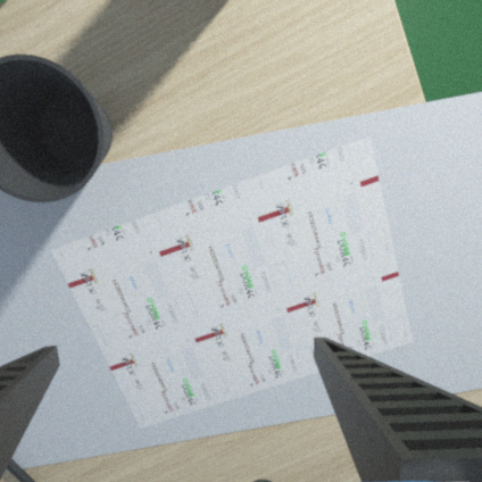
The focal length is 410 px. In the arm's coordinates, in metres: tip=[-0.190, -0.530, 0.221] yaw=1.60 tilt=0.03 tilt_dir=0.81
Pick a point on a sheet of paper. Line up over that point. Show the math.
Sheet of paper: pixel (242, 284)
Spot straight below the gripper: (194, 214)
Gap right in the picture ~ 0.043 m
Gap up in the picture ~ -0.068 m
Picture right, in the arm's axes = (cos(yaw), sin(yaw)) = (cos(1.60), sin(1.60)) = (-0.029, 1.000)
Picture up, in the arm's axes = (-sin(yaw), cos(yaw)) = (-1.000, -0.029)
Move = gap right * picture right + gap up * picture up = 0.043 * (-0.029, 1.000) + (-0.068) * (-1.000, -0.029) = (0.067, 0.045) m
New position = tip + move = (-0.190, -0.530) + (0.067, 0.045) = (-0.123, -0.485) m
Length of the move = sqrt(0.067**2 + 0.045**2) = 0.081 m
Lined up before moving (within 0.02 m)? 0.081 >= 0.02, so no
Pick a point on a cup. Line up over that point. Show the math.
Cup: pixel (33, 127)
Spot straight below the gripper: (194, 214)
Gap right in the picture ~ -0.123 m
Gap up in the picture ~ 0.076 m
Picture right, in the arm's axes = (cos(yaw), sin(yaw)) = (cos(1.60), sin(1.60)) = (-0.029, 1.000)
Picture up, in the arm's axes = (-sin(yaw), cos(yaw)) = (-1.000, -0.029)
Move = gap right * picture right + gap up * picture up = -0.123 * (-0.029, 1.000) + 0.076 * (-1.000, -0.029) = (-0.072, -0.125) m
New position = tip + move = (-0.190, -0.530) + (-0.072, -0.125) = (-0.262, -0.655) m
Length of the move = sqrt((-0.072)**2 + (-0.125)**2) = 0.144 m
Lined up before moving (within 0.02 m)? 0.144 >= 0.02, so no
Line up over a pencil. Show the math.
Pencil: pixel (24, 479)
Spot straight below the gripper: (194, 214)
Gap right in the picture ~ -0.195 m
Gap up in the picture ~ -0.280 m
Picture right, in the arm's axes = (cos(yaw), sin(yaw)) = (cos(1.60), sin(1.60)) = (-0.029, 1.000)
Picture up, in the arm's axes = (-sin(yaw), cos(yaw)) = (-1.000, -0.029)
Move = gap right * picture right + gap up * picture up = -0.195 * (-0.029, 1.000) + (-0.280) * (-1.000, -0.029) = (0.286, -0.187) m
New position = tip + move = (-0.190, -0.530) + (0.286, -0.187) = (0.096, -0.717) m
Length of the move = sqrt(0.286**2 + (-0.187)**2) = 0.342 m
Lined up before moving (within 0.02 m)? 0.342 >= 0.02, so no
